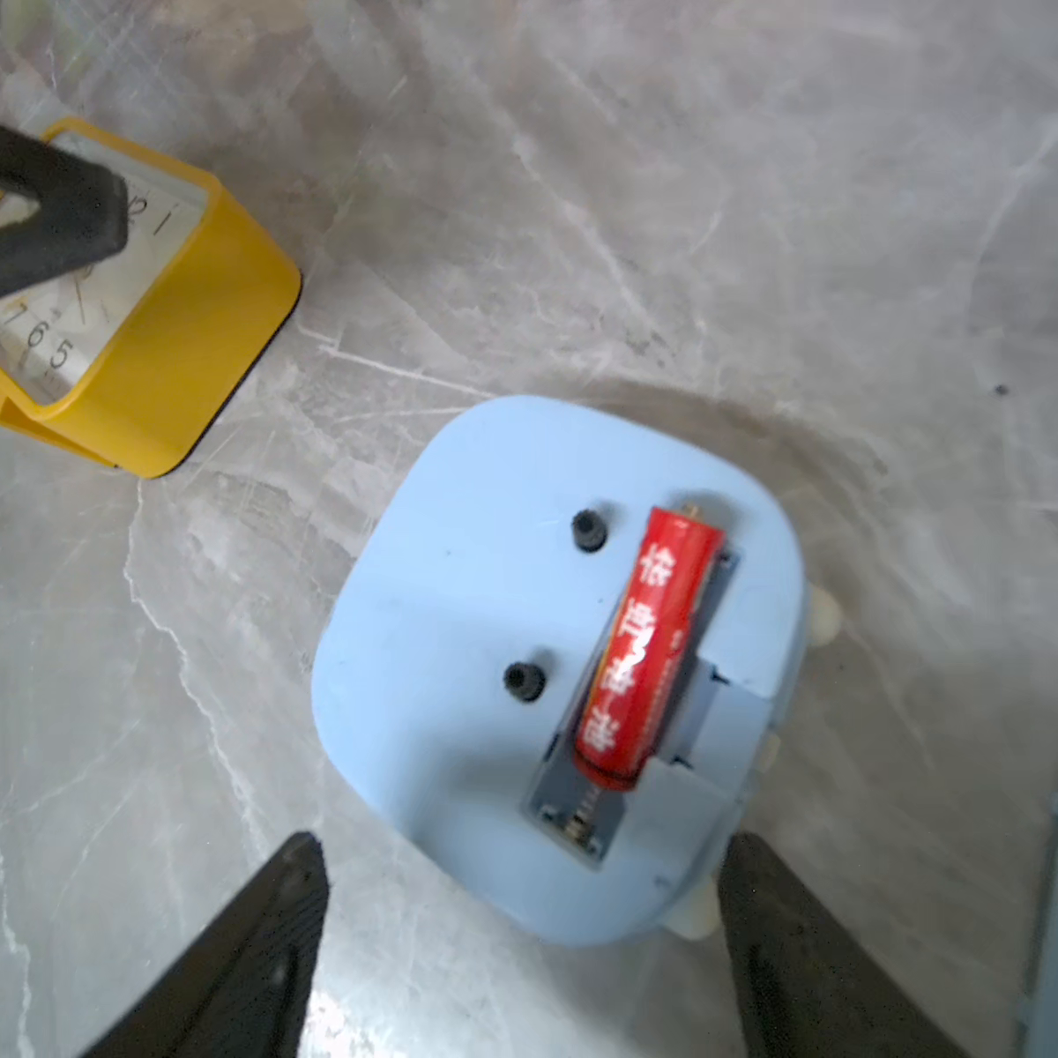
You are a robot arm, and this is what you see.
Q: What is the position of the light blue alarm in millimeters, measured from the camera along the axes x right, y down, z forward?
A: (-7, 22, 118)
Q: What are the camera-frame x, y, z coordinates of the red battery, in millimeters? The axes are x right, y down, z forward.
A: (22, 20, 102)
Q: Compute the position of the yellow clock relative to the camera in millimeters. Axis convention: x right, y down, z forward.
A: (-123, -50, 200)
